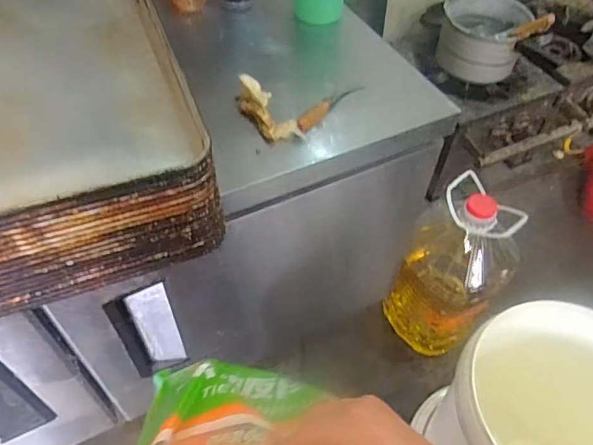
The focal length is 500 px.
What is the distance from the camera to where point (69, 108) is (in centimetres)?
59.5

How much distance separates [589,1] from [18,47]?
1.939m

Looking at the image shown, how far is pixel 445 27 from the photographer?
5.041 feet

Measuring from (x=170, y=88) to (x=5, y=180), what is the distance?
216mm

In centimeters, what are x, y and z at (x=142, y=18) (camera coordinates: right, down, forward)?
(-22.2, -29.5, 71.9)

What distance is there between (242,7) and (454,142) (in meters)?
0.813

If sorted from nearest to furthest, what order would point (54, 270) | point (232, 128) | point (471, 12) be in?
point (54, 270)
point (232, 128)
point (471, 12)

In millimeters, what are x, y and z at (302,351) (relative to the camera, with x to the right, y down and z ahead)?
(19, 373, 1427)

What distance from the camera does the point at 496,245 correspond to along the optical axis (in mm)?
1210

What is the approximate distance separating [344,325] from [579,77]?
3.680 feet

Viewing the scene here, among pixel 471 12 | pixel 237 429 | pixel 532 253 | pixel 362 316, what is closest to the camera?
pixel 237 429

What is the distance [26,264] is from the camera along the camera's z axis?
0.519 meters

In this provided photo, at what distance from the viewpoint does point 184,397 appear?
46.8 cm

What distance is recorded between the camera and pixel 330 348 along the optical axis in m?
1.414

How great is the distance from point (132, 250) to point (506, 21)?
1471 mm

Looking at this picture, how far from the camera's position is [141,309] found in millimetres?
879

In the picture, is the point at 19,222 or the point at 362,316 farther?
the point at 362,316

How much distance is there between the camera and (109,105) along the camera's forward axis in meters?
0.604

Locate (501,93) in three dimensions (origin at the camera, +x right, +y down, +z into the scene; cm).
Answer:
(67.4, -42.3, 161.4)

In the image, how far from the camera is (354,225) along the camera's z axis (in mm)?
1390

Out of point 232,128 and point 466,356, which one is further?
point 232,128

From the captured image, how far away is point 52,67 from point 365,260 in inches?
37.63

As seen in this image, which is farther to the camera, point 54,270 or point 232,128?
point 232,128
